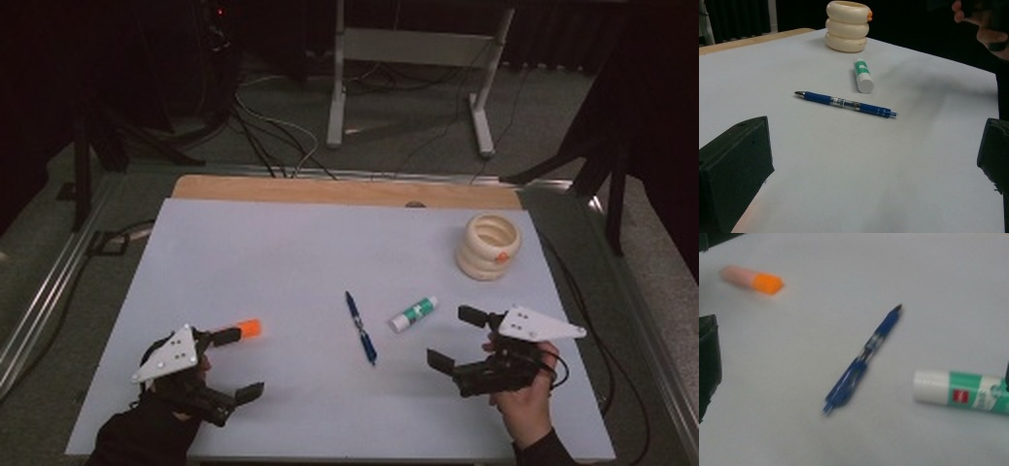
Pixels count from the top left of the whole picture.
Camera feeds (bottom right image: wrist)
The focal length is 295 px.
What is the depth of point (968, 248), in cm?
40.2
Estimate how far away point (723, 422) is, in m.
0.25
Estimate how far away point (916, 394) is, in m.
0.23
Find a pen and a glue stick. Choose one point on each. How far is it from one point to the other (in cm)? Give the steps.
Pen: pixel (865, 357), depth ≈ 27.1 cm
Glue stick: pixel (970, 394), depth ≈ 20.9 cm
Difference in the image plane ≈ 7.1 cm
Depth difference = 27.1 − 20.9 = 6.2 cm
Straight-line distance = √(difference in the image plane² + depth difference²) = √(7.1² + 6.2²) = 9.4 cm
